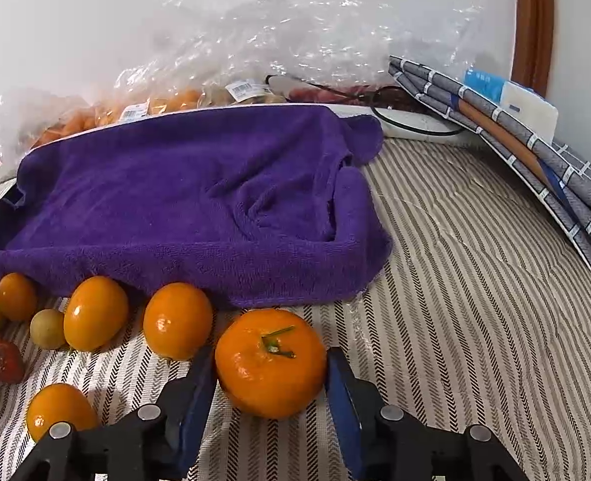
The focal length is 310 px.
Give me the depth of the point at column 256, row 307. Answer in cm.
14.7cm
How far is the point at column 185, row 403 from the stemmed orange @ column 271, row 363, in cm?
3.4cm
How far does the camera sit from the stemmed orange @ column 271, row 363, in cm?
9.7cm
What is the depth value of the point at column 150, row 28, in cm?
35.4cm
Work out which of the point at column 128, row 209 and the point at column 185, row 403 is closer to the camera.
The point at column 185, row 403
From the camera, how far is the point at column 307, row 29, in cm?
34.9cm
So how far away from us is the point at column 138, row 45 in this picture, in cm?
36.7cm
the depth at the point at column 47, row 323, in cm?
11.9cm
